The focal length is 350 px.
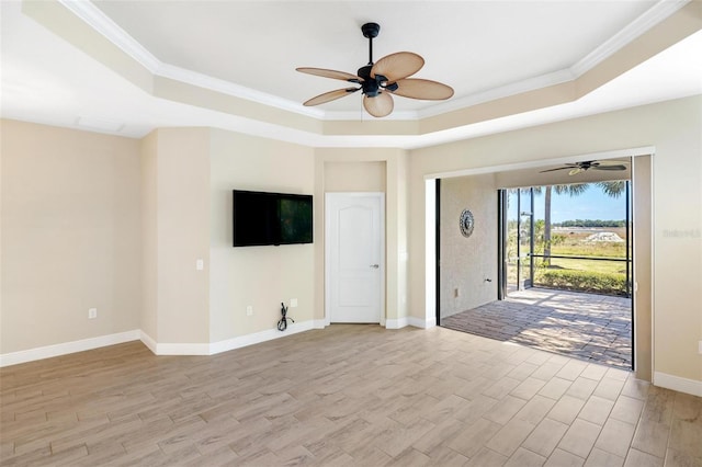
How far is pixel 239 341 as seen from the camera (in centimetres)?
453

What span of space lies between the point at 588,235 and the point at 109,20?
9.46 metres

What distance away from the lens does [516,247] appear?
8.35 metres

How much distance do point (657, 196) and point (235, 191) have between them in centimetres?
455

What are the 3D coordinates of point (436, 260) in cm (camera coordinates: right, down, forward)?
(136, 43, 555)

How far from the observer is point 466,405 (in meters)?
3.04

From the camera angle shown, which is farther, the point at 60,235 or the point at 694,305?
the point at 60,235

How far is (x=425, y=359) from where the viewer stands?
411 centimetres

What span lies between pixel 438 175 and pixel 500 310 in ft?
10.0

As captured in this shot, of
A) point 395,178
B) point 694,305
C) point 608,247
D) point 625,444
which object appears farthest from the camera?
point 608,247

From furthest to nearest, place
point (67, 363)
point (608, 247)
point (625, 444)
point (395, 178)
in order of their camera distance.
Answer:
1. point (608, 247)
2. point (395, 178)
3. point (67, 363)
4. point (625, 444)

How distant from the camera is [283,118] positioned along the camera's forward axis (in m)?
4.34

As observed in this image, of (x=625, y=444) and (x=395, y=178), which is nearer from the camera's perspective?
(x=625, y=444)

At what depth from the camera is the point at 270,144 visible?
4.81 m

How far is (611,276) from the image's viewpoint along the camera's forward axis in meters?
7.89

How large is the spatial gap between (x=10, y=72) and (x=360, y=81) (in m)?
2.80

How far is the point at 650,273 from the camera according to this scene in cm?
345

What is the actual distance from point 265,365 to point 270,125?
9.38ft

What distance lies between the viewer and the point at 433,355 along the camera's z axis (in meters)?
4.22

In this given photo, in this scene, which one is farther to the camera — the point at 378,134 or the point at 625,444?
the point at 378,134

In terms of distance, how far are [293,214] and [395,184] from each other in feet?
5.39

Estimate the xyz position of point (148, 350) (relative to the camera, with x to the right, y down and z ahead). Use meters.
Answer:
(-2.58, 1.49, 4.41)

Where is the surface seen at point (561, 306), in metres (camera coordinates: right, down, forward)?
(4.14, 1.44, 6.83)
